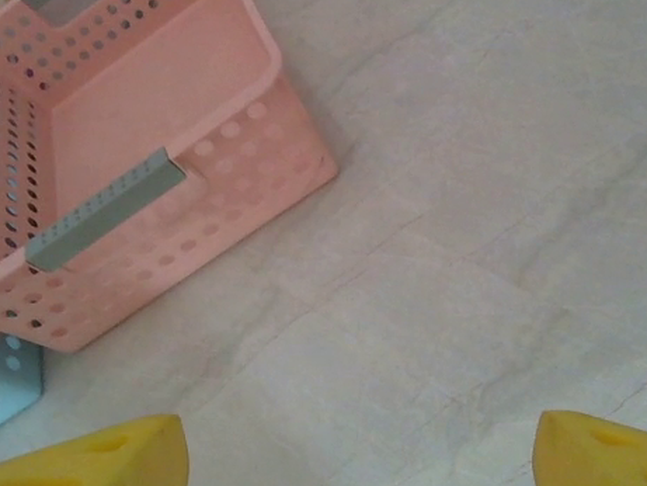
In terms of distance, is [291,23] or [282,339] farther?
[291,23]

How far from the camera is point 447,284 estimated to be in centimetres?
24.3

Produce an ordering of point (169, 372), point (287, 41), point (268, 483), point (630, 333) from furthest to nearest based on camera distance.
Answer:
point (287, 41) → point (169, 372) → point (268, 483) → point (630, 333)

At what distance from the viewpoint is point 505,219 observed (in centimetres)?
24.5

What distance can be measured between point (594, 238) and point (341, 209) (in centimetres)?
12.4

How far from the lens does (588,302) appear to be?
0.692 feet

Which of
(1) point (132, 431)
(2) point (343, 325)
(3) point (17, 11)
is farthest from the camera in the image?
(3) point (17, 11)

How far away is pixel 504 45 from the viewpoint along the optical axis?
29.5cm

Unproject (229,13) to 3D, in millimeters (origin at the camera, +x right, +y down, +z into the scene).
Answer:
(-74, -182, 436)

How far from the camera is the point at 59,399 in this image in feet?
1.04

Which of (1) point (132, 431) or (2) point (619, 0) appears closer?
(1) point (132, 431)

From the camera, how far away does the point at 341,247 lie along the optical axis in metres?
0.28

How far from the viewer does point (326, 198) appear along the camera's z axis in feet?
0.99

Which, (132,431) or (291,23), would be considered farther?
(291,23)

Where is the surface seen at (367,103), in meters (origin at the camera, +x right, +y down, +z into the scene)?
(0.026, -0.082, 0.322)

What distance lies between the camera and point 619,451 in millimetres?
72

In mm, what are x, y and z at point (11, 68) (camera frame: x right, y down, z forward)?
(-255, -144, 459)

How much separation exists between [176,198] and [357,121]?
117 mm

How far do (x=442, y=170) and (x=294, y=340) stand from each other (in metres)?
0.11

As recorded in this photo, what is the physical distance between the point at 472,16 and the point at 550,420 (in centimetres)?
29.0

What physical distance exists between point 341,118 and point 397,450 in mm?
190

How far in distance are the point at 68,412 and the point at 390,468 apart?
0.19 metres

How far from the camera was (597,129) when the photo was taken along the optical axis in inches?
9.66
